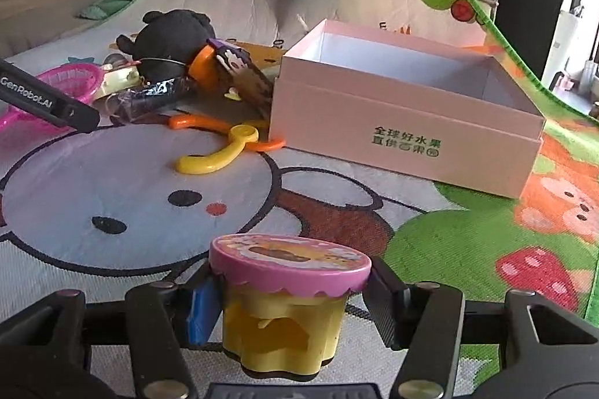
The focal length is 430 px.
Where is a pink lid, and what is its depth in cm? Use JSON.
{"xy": [317, 274], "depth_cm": 10.3}
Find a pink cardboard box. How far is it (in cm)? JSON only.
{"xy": [407, 104], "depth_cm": 29.2}
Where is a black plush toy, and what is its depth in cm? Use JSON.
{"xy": [176, 34], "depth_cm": 37.3}
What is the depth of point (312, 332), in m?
0.106
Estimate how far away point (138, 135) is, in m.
0.317
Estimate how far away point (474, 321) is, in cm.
8.6
